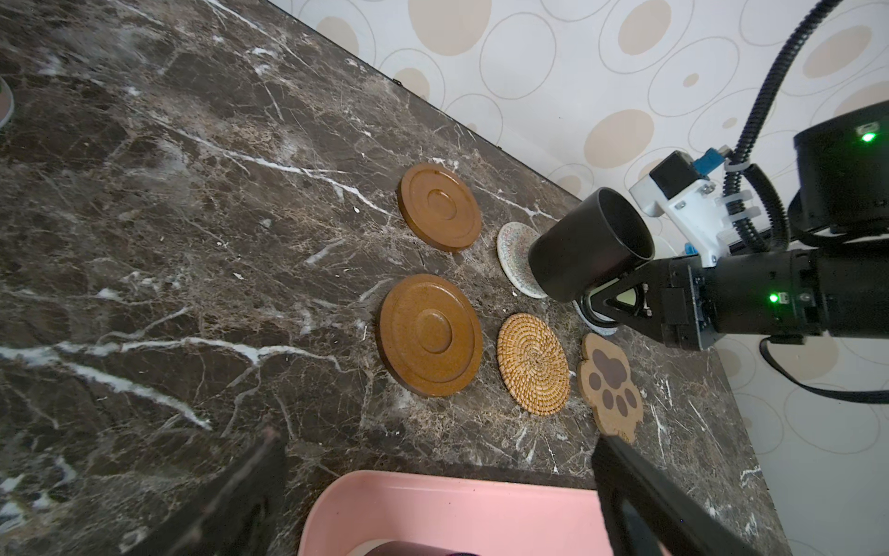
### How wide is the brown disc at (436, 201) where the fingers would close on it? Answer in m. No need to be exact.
Roughly 0.11m.

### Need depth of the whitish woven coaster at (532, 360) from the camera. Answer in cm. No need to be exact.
Looks like 35cm.

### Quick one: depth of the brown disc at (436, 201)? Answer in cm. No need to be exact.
It's about 37cm away.

